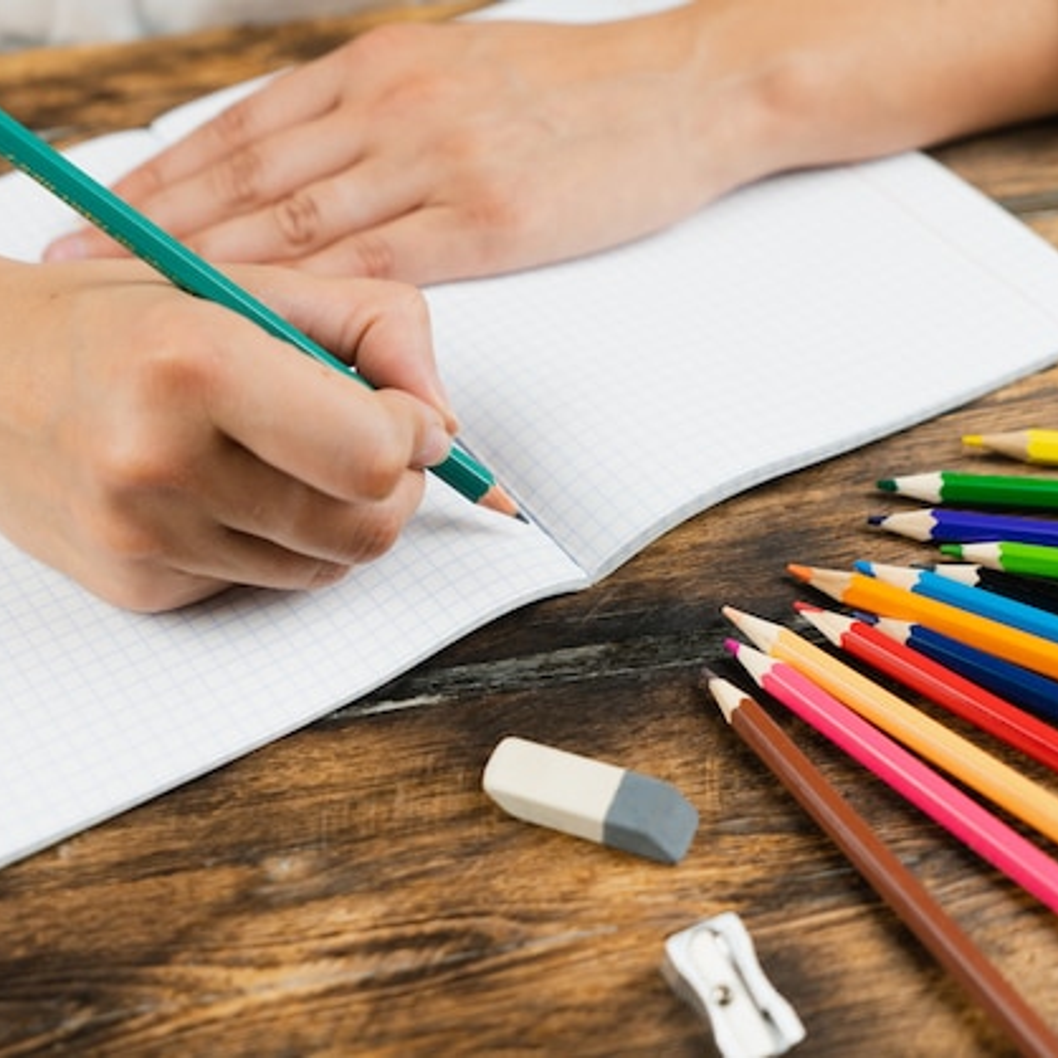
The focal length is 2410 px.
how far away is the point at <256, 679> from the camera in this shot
51.3 centimetres

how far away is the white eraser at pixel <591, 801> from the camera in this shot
48.1 centimetres

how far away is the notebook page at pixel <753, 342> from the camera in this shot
59.1 centimetres

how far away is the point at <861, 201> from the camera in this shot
64.4 centimetres

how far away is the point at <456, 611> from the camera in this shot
52.7 centimetres

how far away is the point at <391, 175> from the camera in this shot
62.8 centimetres

